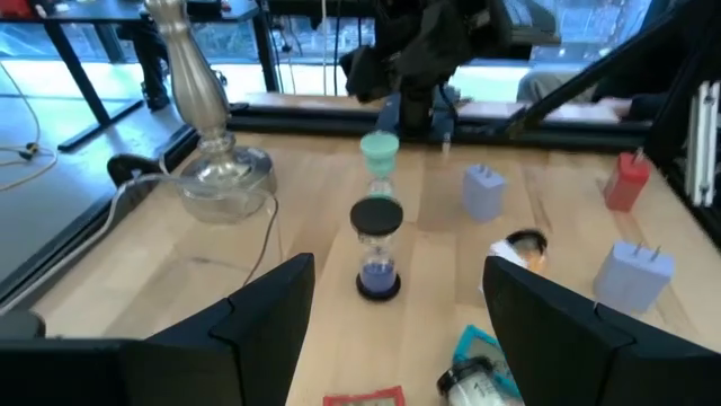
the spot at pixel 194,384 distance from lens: 5 cm
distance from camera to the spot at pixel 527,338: 8 cm
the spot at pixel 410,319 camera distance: 35 cm
